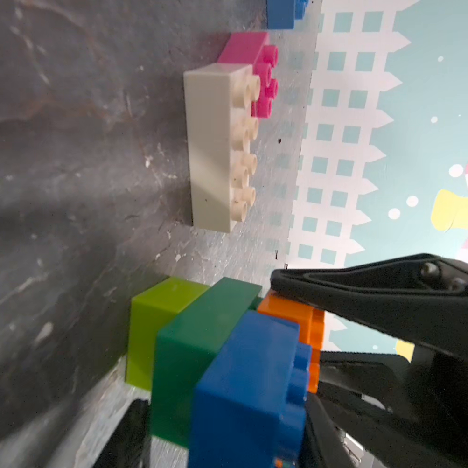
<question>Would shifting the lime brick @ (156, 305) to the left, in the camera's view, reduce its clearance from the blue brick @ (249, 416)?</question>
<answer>no</answer>
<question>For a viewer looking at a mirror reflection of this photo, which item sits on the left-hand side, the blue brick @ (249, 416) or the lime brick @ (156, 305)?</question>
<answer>the blue brick</answer>
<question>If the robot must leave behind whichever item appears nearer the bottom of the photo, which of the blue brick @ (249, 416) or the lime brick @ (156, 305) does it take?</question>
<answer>the lime brick</answer>
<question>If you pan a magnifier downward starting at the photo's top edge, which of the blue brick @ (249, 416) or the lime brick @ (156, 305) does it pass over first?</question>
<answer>the lime brick</answer>
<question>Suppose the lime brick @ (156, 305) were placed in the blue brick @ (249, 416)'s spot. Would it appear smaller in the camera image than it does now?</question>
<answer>no</answer>
